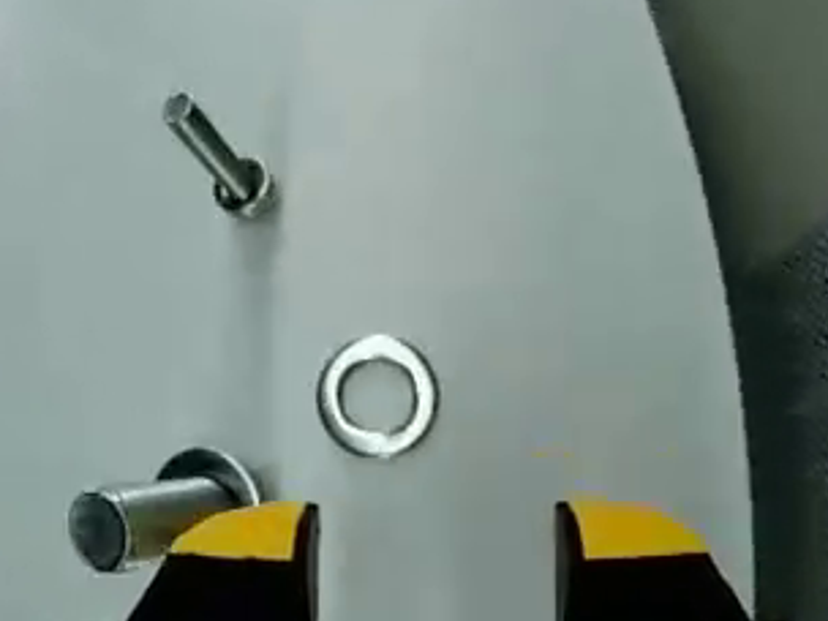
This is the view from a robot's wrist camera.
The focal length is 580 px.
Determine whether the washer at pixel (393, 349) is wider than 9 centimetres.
No.

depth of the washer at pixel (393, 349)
17 centimetres.

